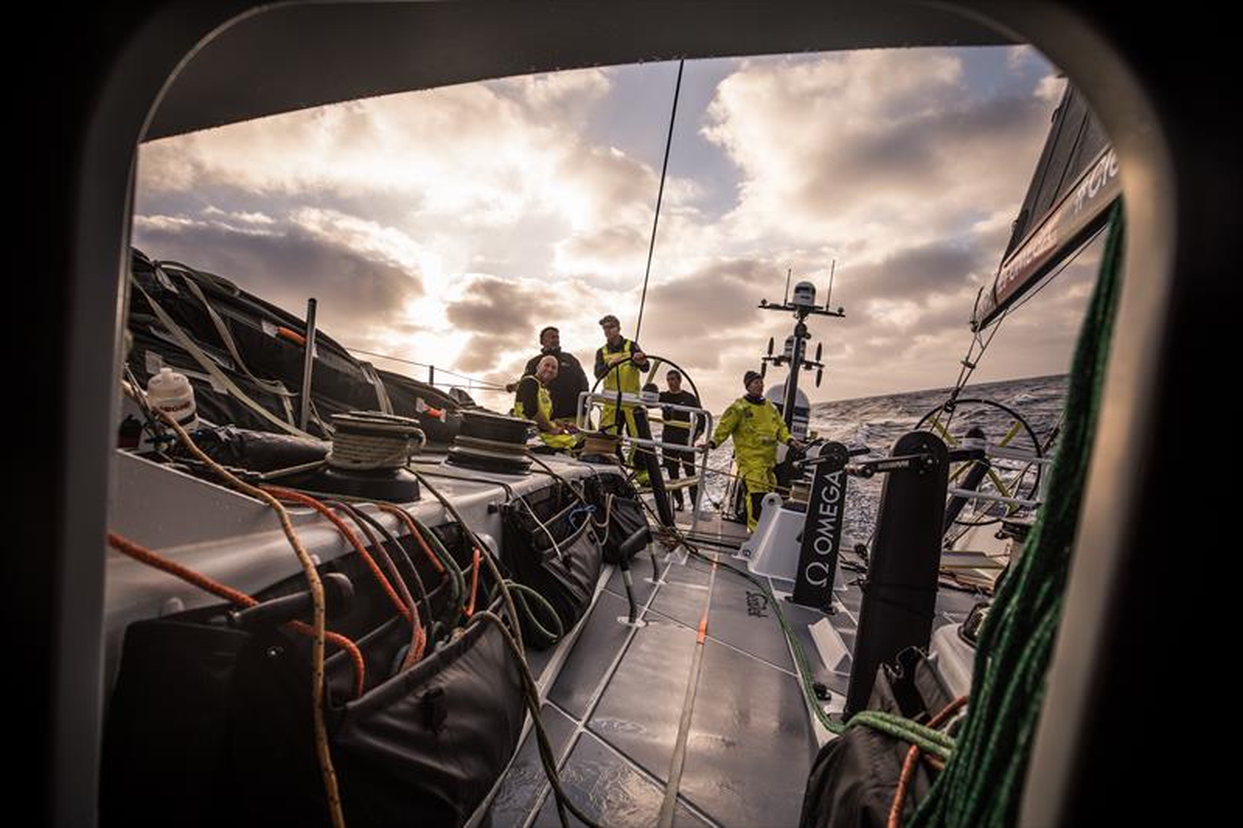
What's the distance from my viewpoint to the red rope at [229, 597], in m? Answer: 1.233
